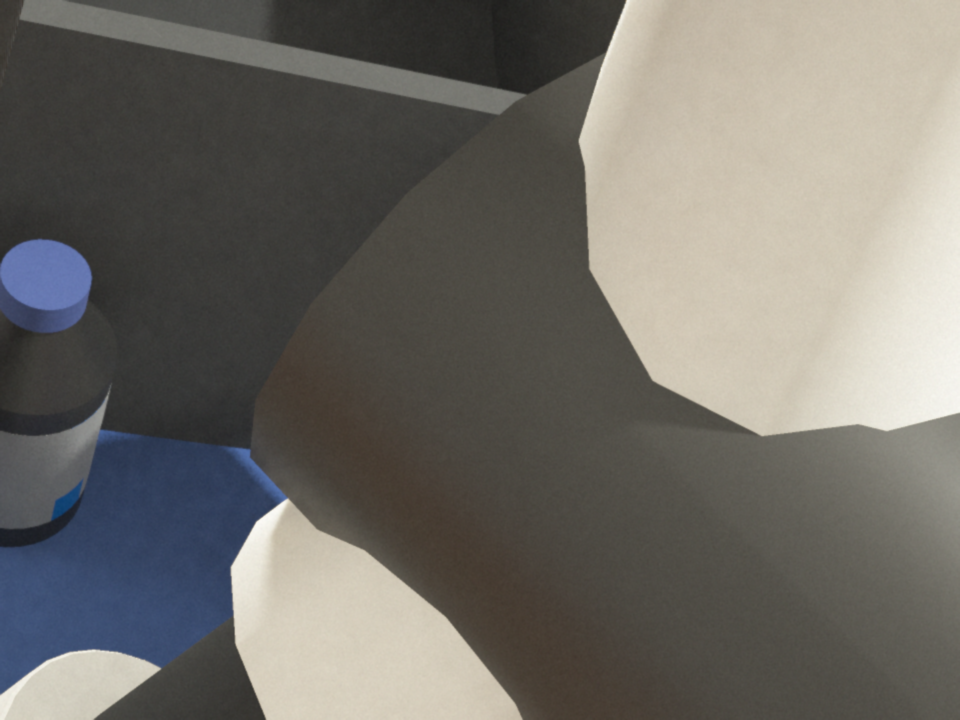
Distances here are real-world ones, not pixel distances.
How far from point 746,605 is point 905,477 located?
1.13 inches

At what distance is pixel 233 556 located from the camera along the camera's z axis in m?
0.674

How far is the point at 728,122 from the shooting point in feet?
0.731

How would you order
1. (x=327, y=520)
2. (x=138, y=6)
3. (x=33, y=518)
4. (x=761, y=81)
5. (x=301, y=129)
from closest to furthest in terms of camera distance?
(x=761, y=81) → (x=327, y=520) → (x=301, y=129) → (x=33, y=518) → (x=138, y=6)

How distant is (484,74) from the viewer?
88.9 cm

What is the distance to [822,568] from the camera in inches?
8.95

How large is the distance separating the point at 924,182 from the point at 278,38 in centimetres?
67.3

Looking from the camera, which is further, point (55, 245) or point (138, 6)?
point (138, 6)

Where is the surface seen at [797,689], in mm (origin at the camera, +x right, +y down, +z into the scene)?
(44, 45, 227)

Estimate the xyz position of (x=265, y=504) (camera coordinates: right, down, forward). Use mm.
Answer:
(-90, 61, 693)

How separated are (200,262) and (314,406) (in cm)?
35.9

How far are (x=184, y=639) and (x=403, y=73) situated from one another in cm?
24.4

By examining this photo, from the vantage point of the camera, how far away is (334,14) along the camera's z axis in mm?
879

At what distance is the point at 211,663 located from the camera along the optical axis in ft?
0.978

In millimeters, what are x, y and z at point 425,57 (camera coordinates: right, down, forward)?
(-29, -162, 882)

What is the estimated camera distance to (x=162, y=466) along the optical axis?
2.258ft

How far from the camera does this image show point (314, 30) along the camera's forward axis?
0.867 m

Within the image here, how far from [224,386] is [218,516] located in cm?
5.6

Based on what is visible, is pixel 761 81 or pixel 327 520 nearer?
pixel 761 81

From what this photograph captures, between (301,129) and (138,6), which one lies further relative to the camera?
(138,6)

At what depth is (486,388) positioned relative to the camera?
24.1 centimetres

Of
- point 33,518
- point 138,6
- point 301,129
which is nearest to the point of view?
point 301,129

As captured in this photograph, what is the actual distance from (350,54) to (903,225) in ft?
2.204
